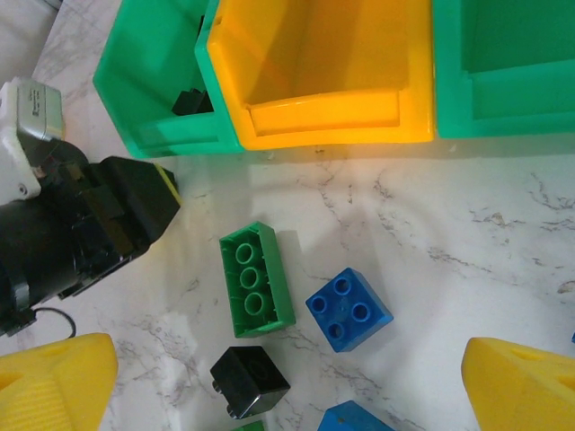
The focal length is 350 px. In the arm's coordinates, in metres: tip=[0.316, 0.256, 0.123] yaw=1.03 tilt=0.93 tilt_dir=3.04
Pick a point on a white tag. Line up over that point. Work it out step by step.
White tag: at (27, 106)
Spot straight below the gripper: (395, 358)
Offset right in the image ~ -0.169 m
Offset up in the image ~ 0.138 m
Image right, in the arm's axes = (cos(yaw), sin(yaw)) = (cos(1.03), sin(1.03)) = (0.515, 0.857)
Image up, in the arm's axes = (-sin(yaw), cos(yaw)) = (-0.857, 0.515)
Move = offset right * image right + offset up * image up = -0.169 * (0.515, 0.857) + 0.138 * (-0.857, 0.515) = (-0.205, -0.074) m
Target = tip + move = (0.316, 0.256) + (-0.205, -0.074) = (0.111, 0.182) m
Length of the move = sqrt((-0.205)**2 + (-0.074)**2) = 0.218 m
Lined up already (within 0.02 m)? 0.218 >= 0.02, so no
